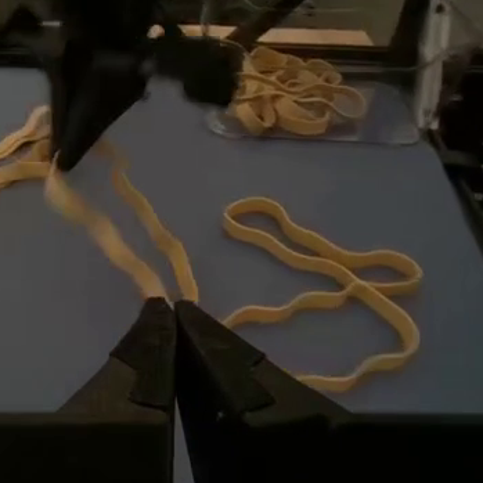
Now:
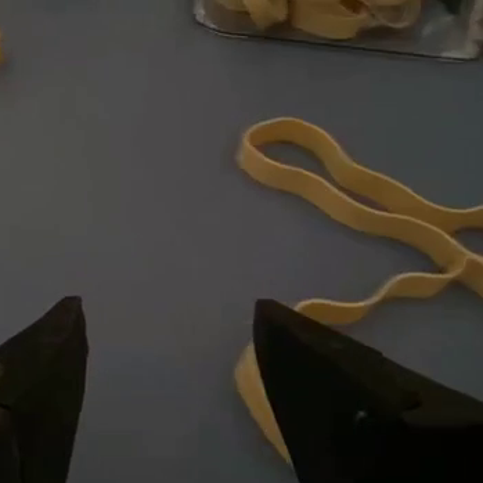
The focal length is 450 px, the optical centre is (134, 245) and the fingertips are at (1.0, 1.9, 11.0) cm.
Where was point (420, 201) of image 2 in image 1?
[334, 249]
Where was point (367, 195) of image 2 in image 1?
[307, 246]
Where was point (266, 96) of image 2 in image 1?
[250, 180]
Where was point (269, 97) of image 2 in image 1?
[252, 181]
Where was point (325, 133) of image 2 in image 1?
[280, 206]
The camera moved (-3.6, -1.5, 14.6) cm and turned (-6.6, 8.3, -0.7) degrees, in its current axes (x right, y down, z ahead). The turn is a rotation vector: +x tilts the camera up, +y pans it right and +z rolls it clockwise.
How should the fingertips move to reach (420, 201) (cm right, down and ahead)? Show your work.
Match in image 1: (334, 249)
Lens distortion: small
With the camera's turn undone = (334, 249) rotated by (6.6, -8.3, 0.7) degrees = (261, 200)
Disparity in x = 261 - 420 = -159 px
Pixels from centre = 261 - 134 = 127 px
Depth = (focal length * move right - pixels from centre * move ahead) / disparity = (450 * (-3.6) - 127 * 14.6) / (-159) = (-1620 - 1854.2) / (-159) = -3474.2 / (-159) = 21.9 cm
Right of the camera ≈ 14.1 cm
Down from the camera ≈ -2.2 cm
From the fingertips = (right, down, depth) - fingertips = (14.1, -2.2, 21.9) - (1.0, 1.9, 11.0) = (13.1, -4.1, 10.9) cm
If I closed now, would that point be between the fingertips? no
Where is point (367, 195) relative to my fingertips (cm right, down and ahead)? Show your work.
Match in image 1: (307, 246)
Lens distortion: small
With the camera's turn undone = (307, 246) rotated by (6.6, -8.3, 0.7) degrees = (237, 197)
Disparity in x = 237 - 367 = -130 px
Pixels from centre = 237 - 134 = 103 px
Depth = (focal length * move right - pixels from centre * move ahead) / disparity = (450 * (-3.6) - 103 * 14.6) / (-130) = (-1620 - 1503.8) / (-130) = -3123.8 / (-130) = 24.0 cm
Right of the camera = (x - centre x) * depth / focal length = (367 - 134) * 24.0 / 450 = 12.4 cm
Down from the camera = (y - centre y) * depth / focal length = (195 - 245) * 24.0 / 450 = -2.7 cm
From the fingertips = (right, down, depth) - fingertips = (12.4, -2.7, 24.0) - (1.0, 1.9, 11.0) = (11.4, -4.6, 13.0) cm
If I closed now, would that point be between the fingertips? no
